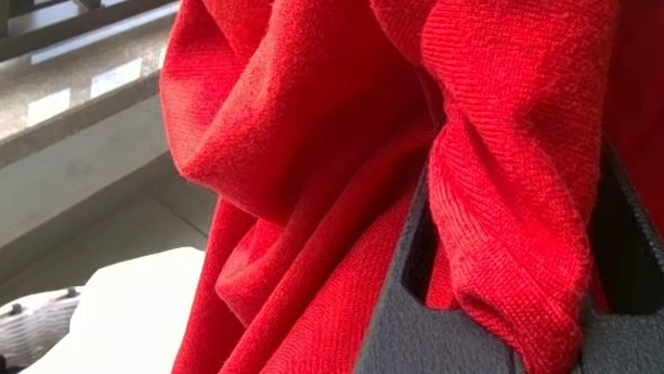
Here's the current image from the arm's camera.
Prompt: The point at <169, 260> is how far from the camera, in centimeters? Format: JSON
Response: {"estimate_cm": 66.0}

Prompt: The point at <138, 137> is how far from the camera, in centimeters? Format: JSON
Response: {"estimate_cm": 106.1}

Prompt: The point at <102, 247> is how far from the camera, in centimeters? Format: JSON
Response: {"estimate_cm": 108.8}

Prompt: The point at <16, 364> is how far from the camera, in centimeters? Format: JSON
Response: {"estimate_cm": 65.7}

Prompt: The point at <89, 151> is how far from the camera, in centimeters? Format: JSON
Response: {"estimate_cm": 98.6}

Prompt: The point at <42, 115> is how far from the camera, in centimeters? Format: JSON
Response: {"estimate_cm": 86.6}

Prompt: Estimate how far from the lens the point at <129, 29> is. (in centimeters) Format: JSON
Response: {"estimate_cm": 101.8}

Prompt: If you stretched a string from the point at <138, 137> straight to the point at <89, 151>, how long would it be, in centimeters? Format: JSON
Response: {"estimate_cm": 8.9}

